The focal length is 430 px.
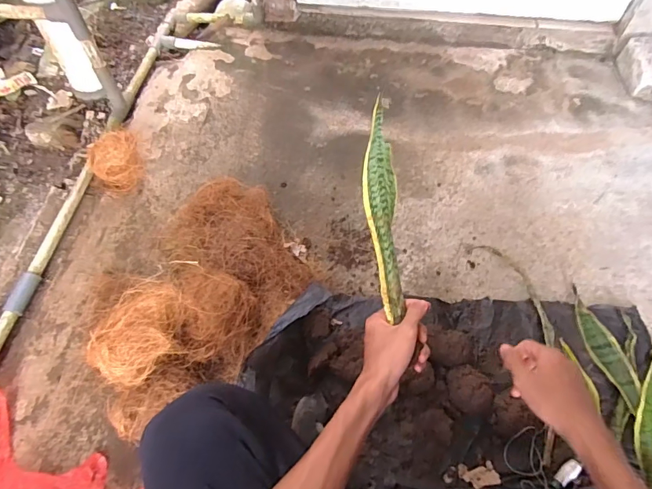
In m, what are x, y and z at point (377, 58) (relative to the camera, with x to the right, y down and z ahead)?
(0.131, -0.479, 1.105)

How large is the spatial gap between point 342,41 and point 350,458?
1.02 meters

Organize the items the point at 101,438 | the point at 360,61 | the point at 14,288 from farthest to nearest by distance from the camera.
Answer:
1. the point at 360,61
2. the point at 14,288
3. the point at 101,438

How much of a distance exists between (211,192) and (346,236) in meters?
0.27

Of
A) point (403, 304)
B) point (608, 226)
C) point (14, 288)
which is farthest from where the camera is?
point (608, 226)

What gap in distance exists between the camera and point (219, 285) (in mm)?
654

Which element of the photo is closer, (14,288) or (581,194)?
(14,288)

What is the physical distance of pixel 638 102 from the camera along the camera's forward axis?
1.01 meters

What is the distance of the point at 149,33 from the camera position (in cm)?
118.0

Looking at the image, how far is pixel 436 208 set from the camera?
84.5 cm

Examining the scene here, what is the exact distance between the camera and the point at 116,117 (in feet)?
3.14

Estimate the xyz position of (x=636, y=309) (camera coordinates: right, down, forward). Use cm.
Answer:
(52.6, 11.0, 72.9)

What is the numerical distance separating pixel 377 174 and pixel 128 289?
0.39 m

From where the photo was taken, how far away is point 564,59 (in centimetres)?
109.5

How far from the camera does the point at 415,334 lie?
46.8cm

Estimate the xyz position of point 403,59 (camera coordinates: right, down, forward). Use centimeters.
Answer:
(19.9, -47.3, 109.9)

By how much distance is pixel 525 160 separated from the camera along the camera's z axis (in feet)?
3.02

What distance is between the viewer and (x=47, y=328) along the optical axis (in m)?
0.72

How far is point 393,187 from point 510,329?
0.33m

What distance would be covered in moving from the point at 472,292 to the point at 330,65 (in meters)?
0.68

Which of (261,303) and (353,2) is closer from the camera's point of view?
(261,303)

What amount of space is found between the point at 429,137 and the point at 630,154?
43.3 cm
